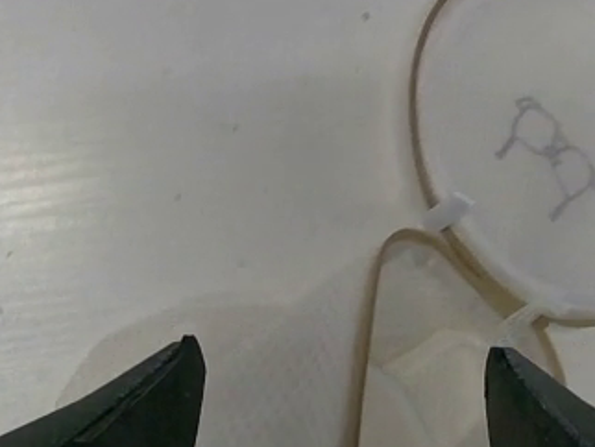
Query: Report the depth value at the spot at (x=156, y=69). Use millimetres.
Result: 289 millimetres
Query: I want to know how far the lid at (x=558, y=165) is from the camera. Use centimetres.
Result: 32.6 centimetres
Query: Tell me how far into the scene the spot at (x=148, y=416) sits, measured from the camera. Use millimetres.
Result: 118 millimetres
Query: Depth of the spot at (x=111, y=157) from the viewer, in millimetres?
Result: 282 millimetres
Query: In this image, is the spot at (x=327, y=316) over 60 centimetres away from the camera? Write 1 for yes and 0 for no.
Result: 0
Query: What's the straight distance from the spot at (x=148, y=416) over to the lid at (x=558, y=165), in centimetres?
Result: 26.0 centimetres
